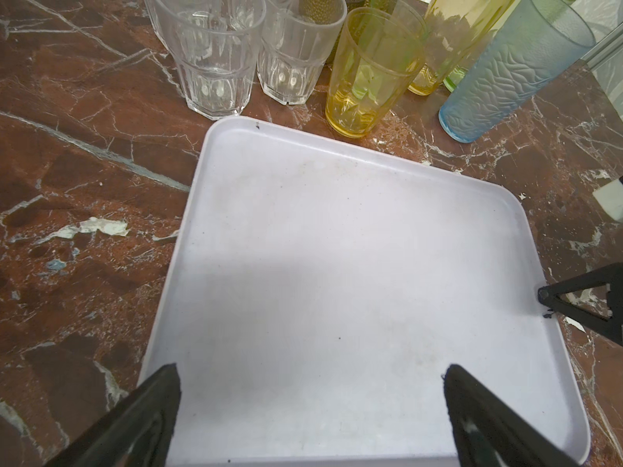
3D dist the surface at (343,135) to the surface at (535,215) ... 11 inches
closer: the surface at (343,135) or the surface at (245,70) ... the surface at (245,70)
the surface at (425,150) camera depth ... 13 inches
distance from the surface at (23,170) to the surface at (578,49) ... 19 inches
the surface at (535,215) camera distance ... 14 inches
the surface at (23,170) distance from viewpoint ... 8 inches
